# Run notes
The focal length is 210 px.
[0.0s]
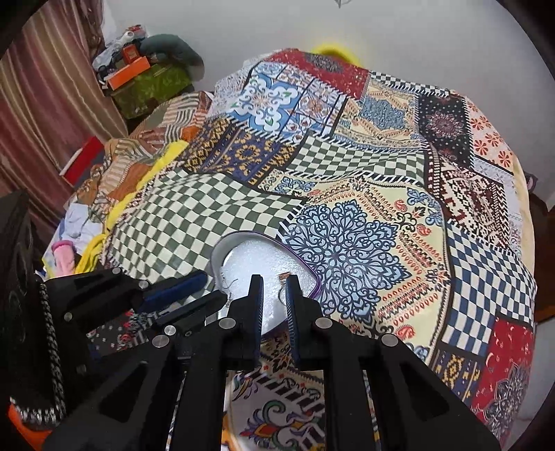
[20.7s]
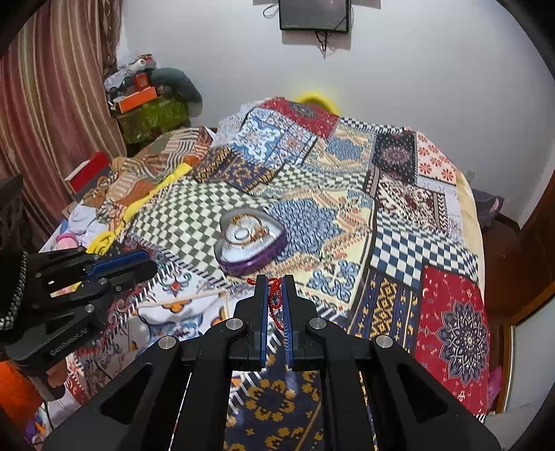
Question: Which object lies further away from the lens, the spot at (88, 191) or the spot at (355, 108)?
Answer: spot at (355, 108)

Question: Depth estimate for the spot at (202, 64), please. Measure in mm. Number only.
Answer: 1184

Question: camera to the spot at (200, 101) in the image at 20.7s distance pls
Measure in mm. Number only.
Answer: 1451

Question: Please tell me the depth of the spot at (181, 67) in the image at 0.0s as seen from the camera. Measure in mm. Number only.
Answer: 1100

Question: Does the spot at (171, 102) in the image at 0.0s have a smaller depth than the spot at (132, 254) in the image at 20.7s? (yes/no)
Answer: no

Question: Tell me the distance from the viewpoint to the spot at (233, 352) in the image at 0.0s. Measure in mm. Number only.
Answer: 66

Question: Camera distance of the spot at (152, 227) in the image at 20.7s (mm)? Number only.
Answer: 358

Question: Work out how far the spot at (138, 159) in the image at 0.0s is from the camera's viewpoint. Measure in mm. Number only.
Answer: 649

